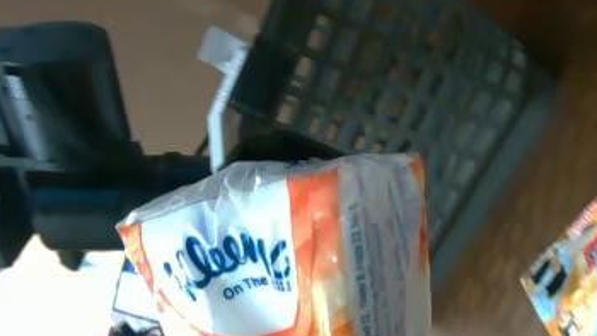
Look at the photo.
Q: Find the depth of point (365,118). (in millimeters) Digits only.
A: 509
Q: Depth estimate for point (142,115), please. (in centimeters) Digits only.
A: 113.1
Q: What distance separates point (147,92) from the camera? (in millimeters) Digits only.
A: 1111
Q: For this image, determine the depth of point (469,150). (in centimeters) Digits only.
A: 53.2
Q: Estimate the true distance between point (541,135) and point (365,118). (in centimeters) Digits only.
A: 17.7
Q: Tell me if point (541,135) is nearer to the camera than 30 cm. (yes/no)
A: No
